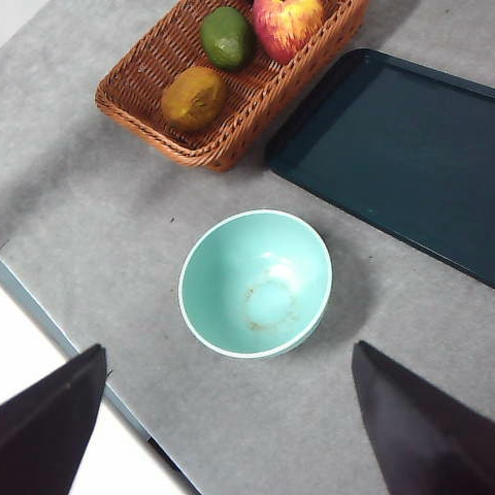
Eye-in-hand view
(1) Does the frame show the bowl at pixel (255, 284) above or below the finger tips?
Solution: Above.
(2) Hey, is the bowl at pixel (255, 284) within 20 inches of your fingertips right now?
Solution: Yep.
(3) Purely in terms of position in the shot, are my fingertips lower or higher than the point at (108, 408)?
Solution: Higher.
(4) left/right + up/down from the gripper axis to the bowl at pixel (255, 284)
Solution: 0.9 inches to the right / 4.2 inches down.
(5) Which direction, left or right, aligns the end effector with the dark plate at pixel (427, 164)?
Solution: Right.
